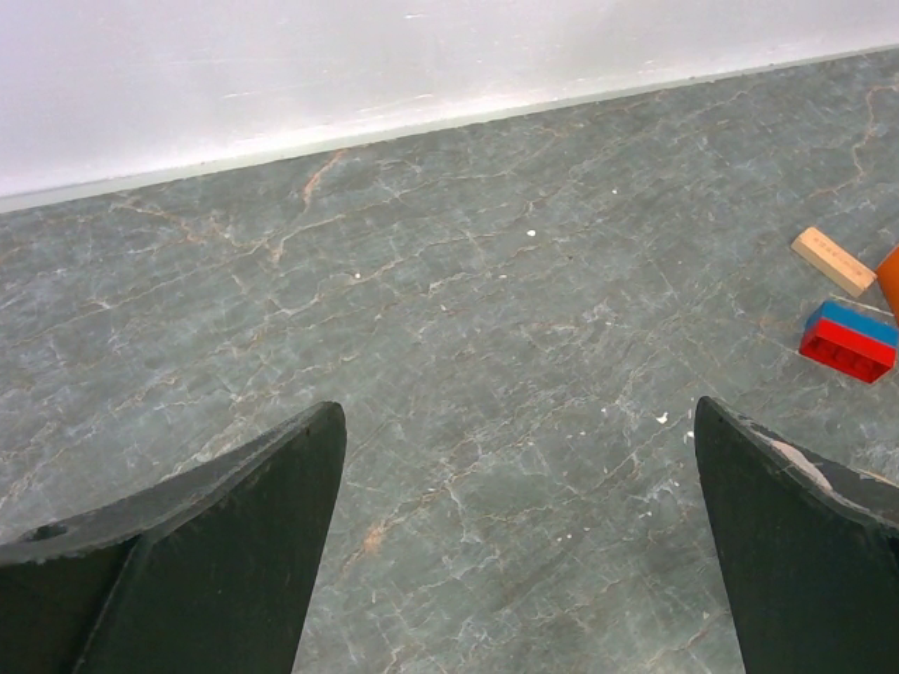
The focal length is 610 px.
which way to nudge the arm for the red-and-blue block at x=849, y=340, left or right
right
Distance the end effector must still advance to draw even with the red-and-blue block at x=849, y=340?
22.5 cm
